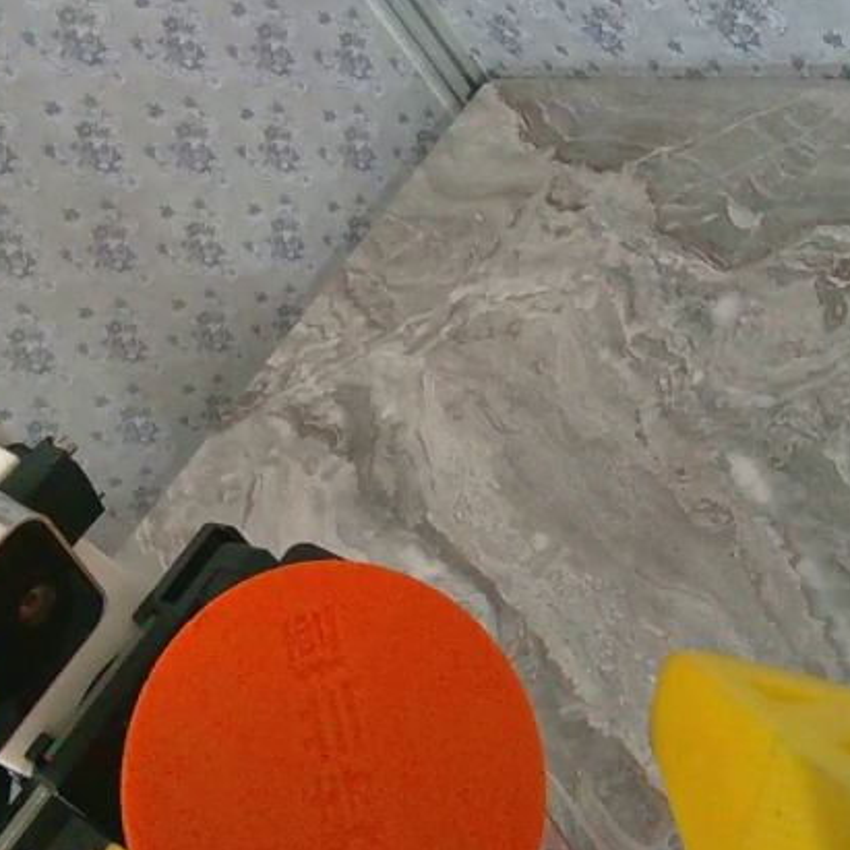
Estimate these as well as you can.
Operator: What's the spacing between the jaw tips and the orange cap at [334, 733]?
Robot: 0.4 cm
